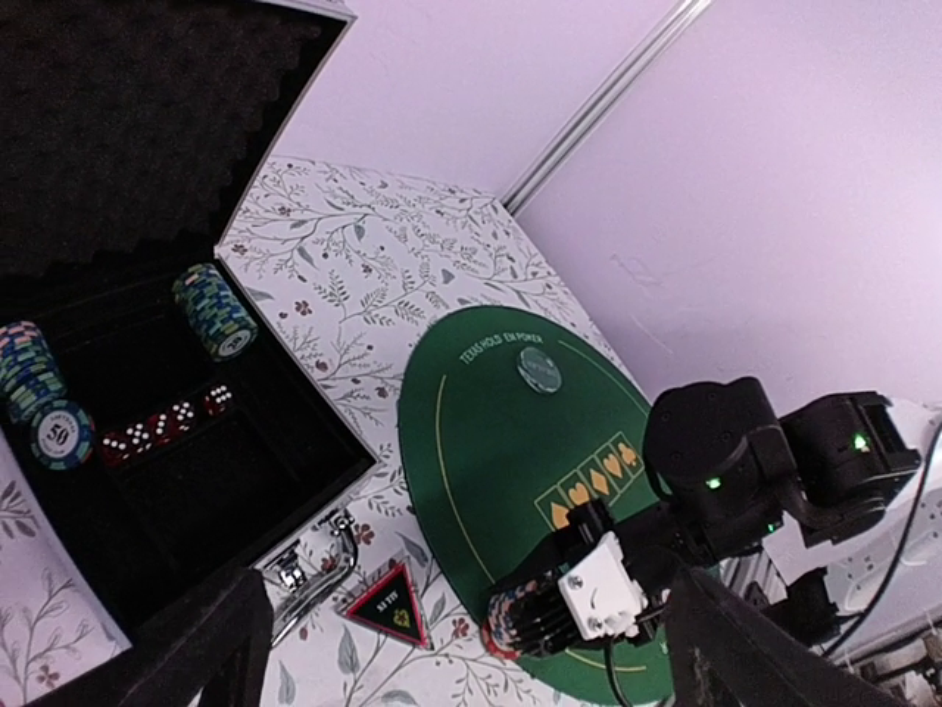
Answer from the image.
Relative to the camera, the open case near 221,488 sits at a depth of 26.7 cm.
Relative to the gripper, the open case near 221,488 is on the left.
